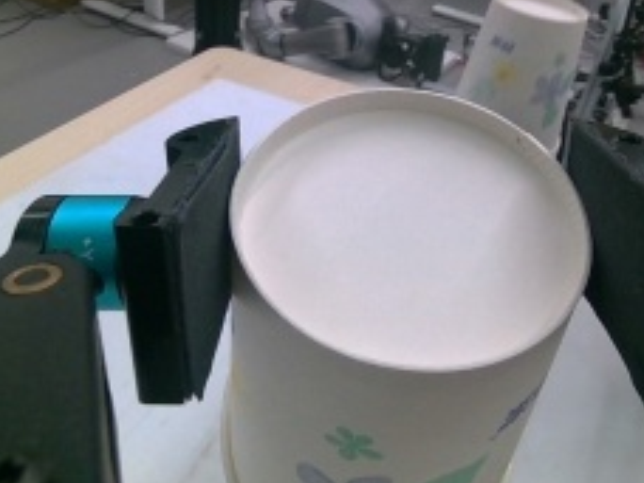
[request] How much is the width of the flat white disc?
1. 28 mm
2. 52 mm
[reply] 2
